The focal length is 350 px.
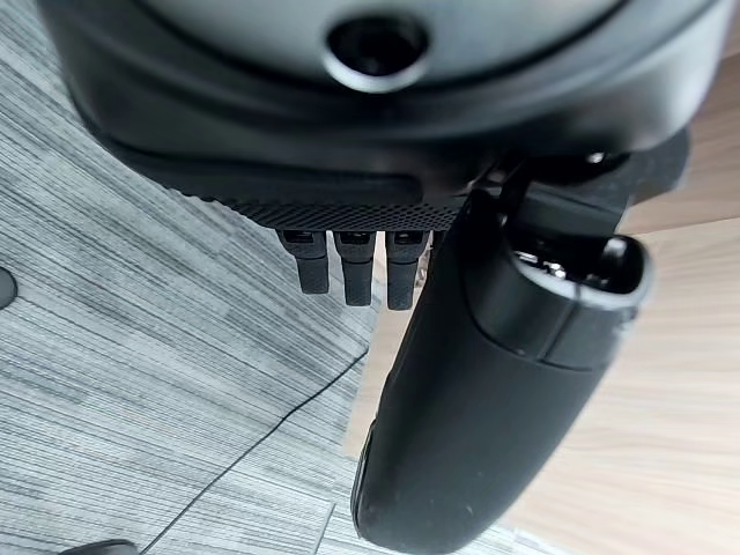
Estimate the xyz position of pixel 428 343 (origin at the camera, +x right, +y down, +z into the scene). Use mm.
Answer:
(8, 10, 68)

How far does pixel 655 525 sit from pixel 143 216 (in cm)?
80.4

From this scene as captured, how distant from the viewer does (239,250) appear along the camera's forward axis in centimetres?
68.3

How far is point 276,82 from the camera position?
48 millimetres

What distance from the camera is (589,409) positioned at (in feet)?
1.490

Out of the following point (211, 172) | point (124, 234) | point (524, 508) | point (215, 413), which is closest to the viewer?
point (211, 172)

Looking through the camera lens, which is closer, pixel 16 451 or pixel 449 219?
pixel 449 219

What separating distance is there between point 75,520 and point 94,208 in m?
0.462

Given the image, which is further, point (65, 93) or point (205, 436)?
point (205, 436)

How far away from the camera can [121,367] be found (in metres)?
0.551

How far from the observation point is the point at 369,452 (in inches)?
3.51

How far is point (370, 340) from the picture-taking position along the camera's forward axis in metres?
0.796

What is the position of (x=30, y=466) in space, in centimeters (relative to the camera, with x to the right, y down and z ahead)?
(-49.1, 24.2, 47.5)

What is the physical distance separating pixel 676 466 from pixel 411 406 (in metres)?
0.465

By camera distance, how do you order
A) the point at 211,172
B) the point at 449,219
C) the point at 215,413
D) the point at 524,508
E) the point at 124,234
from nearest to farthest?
the point at 211,172 → the point at 449,219 → the point at 524,508 → the point at 124,234 → the point at 215,413

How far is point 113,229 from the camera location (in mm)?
547

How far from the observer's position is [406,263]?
0.509 ft

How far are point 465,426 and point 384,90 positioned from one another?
6.0 cm

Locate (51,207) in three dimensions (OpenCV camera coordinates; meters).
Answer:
(-0.476, -0.118, 0.495)

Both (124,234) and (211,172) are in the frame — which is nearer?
(211,172)

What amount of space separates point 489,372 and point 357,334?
805mm

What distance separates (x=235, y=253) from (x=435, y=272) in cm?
68.5

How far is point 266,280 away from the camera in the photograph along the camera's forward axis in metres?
0.719
